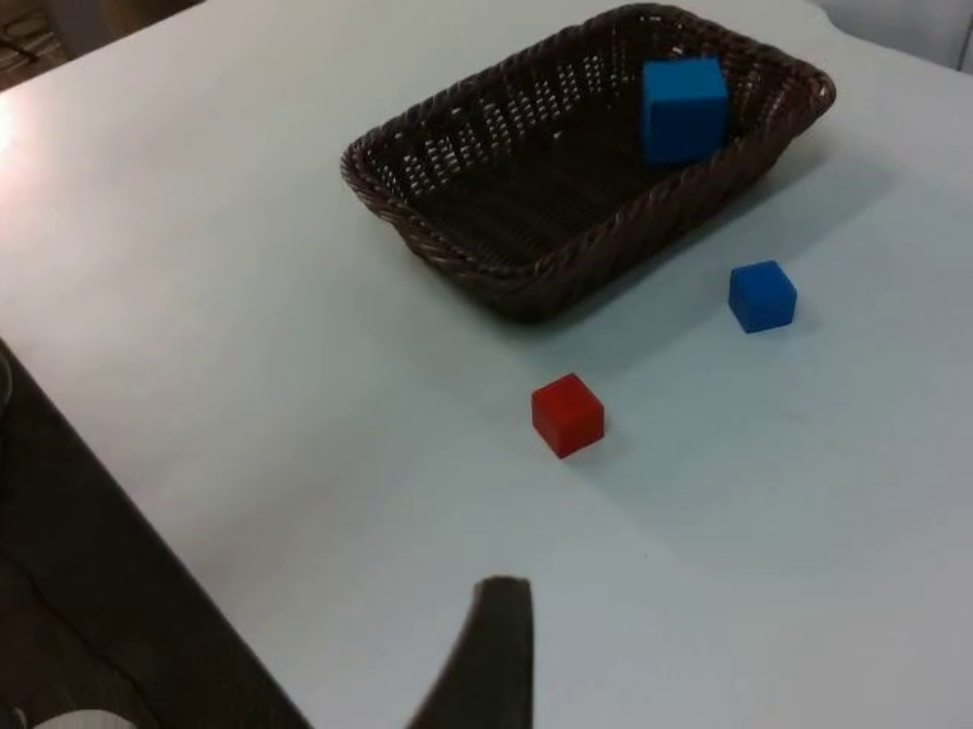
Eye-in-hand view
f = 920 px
Taking error as where the robot ended minus where it should be, in image x increasing rightward: if it should be at the red block located at (569, 413) but ended at the small blue block located at (762, 289), is the error positive or negative? Positive
If this photo were printed on thin paper and viewed through the back against a light, would the small blue block located at (762, 289) appear to the right or left of the red block located at (569, 413)? Left
Suppose the robot's fingers can barely span the basket located at (514, 181). Would they span the small blue block located at (762, 289)? Yes
At the same range, which of the small blue block located at (762, 289) or the basket located at (514, 181) would return more points to a depth camera? The basket
